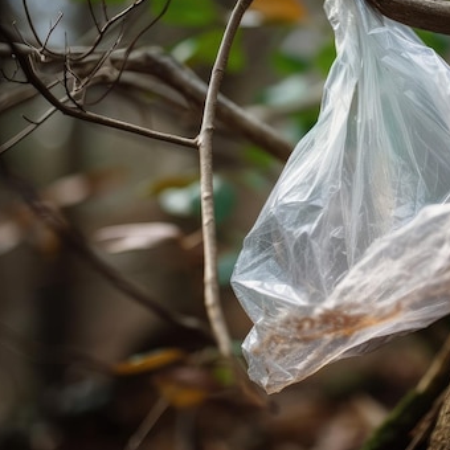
Question: Looking at this photo, what's the depth of the bare branch at (208, 174)?
(A) 19 in
(B) 13 in
(C) 44 in
(D) 29 in
Answer: D

